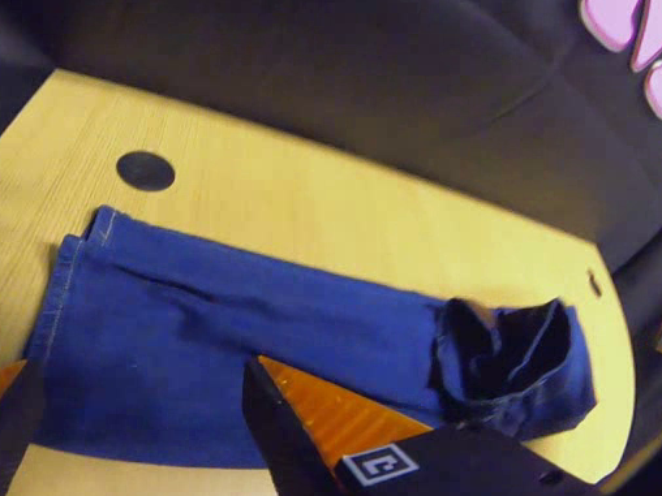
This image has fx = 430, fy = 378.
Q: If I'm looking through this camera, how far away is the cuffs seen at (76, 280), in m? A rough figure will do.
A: 0.25 m, roughly.
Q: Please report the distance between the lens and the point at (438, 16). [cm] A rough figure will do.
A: That's 30 cm.
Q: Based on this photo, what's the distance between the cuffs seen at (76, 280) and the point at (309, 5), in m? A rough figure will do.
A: About 0.30 m.
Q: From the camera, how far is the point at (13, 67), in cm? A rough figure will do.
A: Somewhere near 29 cm.
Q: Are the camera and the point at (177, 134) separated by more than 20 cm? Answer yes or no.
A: Yes
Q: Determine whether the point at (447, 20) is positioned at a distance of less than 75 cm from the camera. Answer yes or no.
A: Yes
